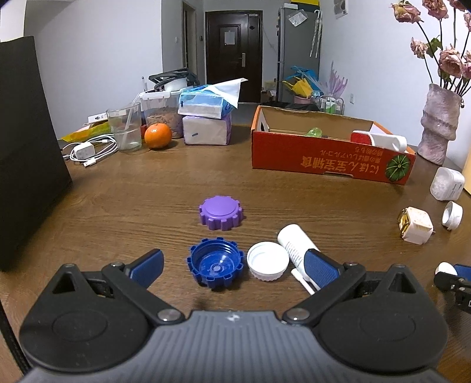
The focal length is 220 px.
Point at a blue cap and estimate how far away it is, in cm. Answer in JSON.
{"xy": [215, 261], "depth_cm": 20.9}
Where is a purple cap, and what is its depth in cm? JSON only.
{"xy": [220, 211], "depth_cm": 26.6}
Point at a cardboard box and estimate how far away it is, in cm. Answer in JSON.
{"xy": [282, 145], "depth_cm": 35.7}
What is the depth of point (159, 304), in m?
0.066
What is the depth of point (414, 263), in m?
0.201
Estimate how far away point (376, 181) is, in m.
0.363
